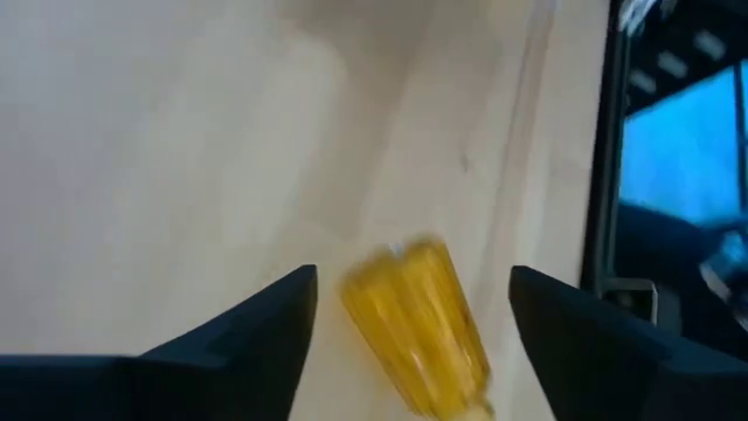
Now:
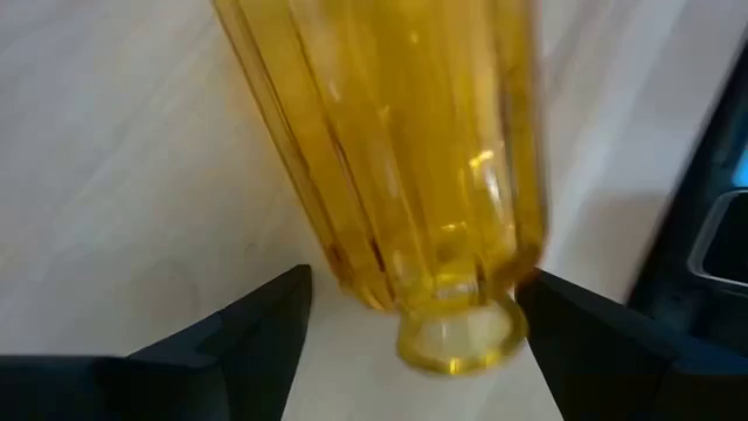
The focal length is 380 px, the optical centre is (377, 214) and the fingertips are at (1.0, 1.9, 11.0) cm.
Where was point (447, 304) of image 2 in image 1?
[454, 411]
